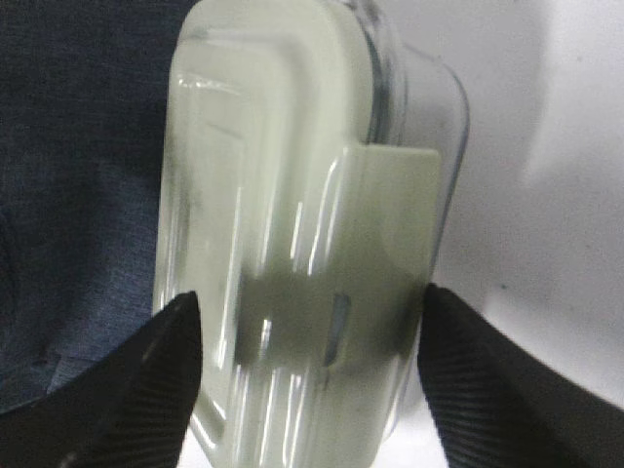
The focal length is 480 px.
0.05 metres — is point (218,76) closer than that to the camera?
Answer:
no
how far away is the lunch box at (292,244) from the camera in this shot
(Unit: metres) Number only.
Answer:
0.108
camera to point (84,396) distance pls
(Unit: metres) Number only.
Answer:
0.072
Which one is less deep in the scene, point (184,102) or point (272,281)?
Answer:
point (272,281)
Tell me how far into the scene point (563,158) sits, measured from the camera. (Unit: metres) Number only.
Answer:
0.117
does the camera sit more than 0.2 metres from point (496,123)
Answer:
no
How much distance separates the camera from point (590,400)? (Unit: metres) Number only.
Answer:
0.072
